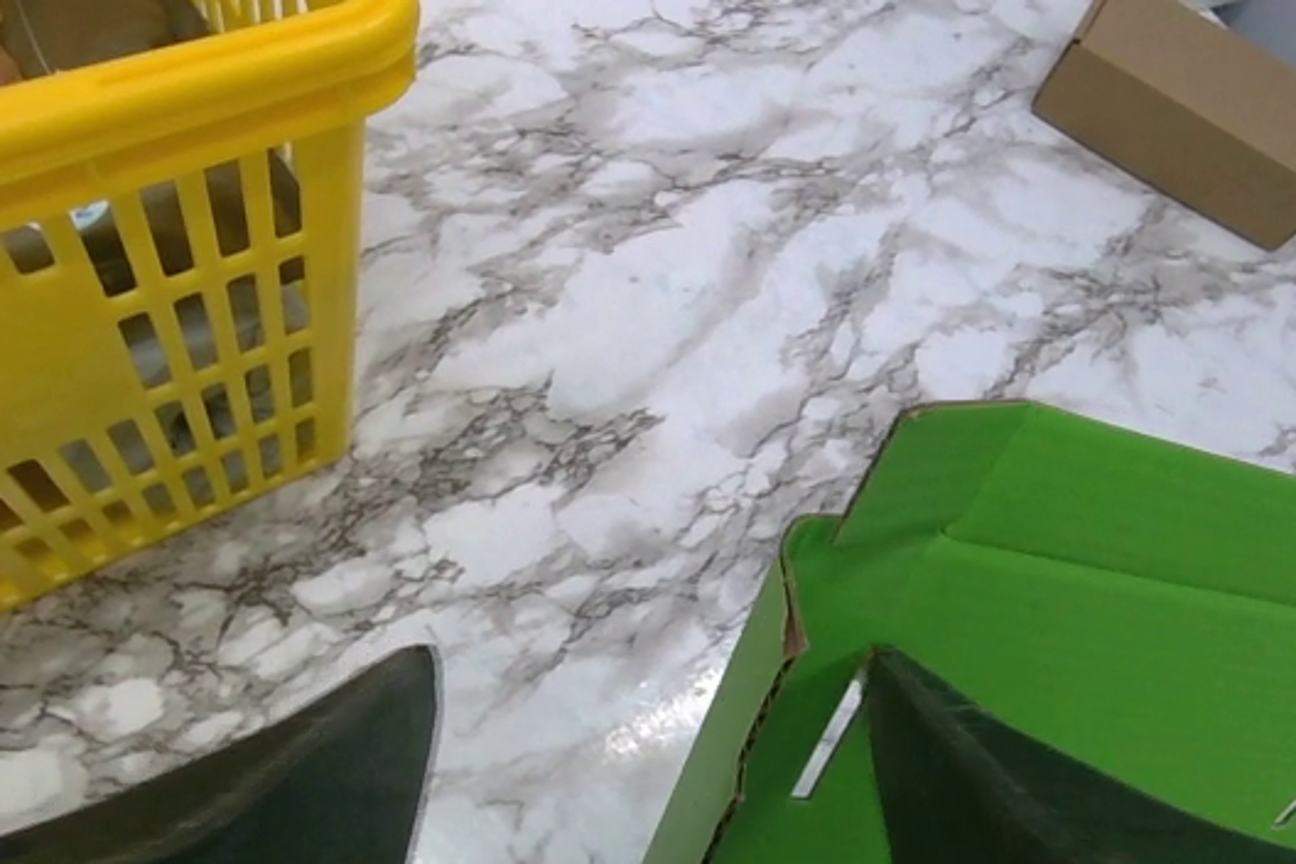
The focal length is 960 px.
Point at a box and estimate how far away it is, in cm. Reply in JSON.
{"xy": [1159, 89], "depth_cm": 56.2}
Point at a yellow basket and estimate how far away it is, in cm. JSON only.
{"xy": [84, 413], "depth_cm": 28.4}
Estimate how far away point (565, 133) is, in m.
0.525
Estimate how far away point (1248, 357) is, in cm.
56.5
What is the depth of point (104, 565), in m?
0.378
